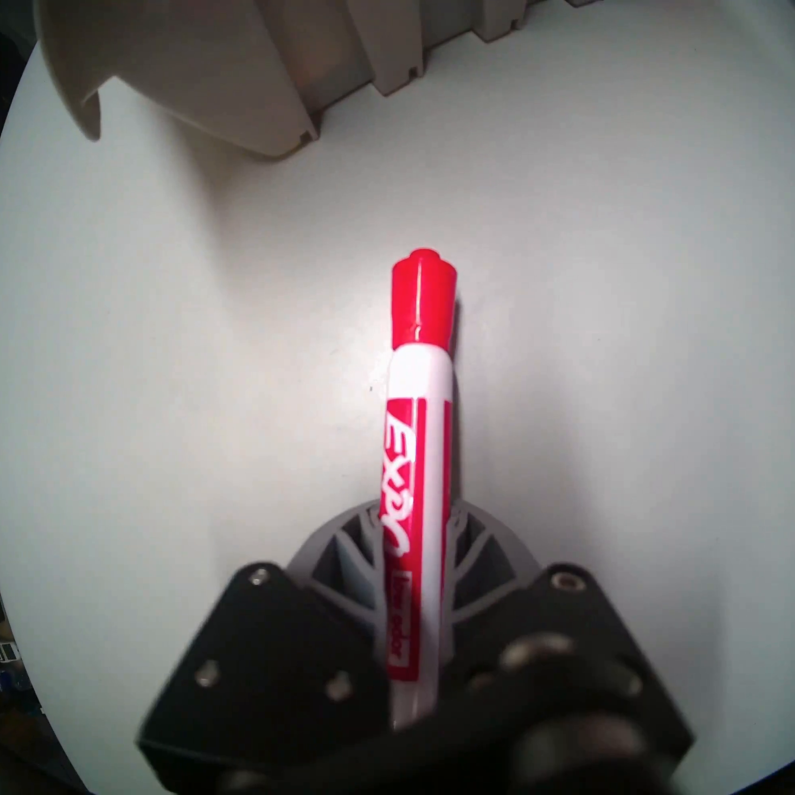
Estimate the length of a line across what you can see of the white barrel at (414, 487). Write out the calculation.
Physical size ≈ 1.8 cm
Edges: (380, 486), (451, 490)
Size in pixels = √((451 - 380)² + (490 - 486)²) = 71 px
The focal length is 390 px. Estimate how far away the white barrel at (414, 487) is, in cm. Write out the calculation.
Distance = focal length · physical size / size in pixels = 390 · 1.8 / 71 = 9.9 cm
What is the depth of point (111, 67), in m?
0.065
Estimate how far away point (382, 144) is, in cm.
12.6
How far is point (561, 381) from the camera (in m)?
0.114
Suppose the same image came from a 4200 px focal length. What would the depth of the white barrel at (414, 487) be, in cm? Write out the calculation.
Distance = focal length · physical size / size in pixels = 4200 · 1.8 / 71 = 106.5 cm
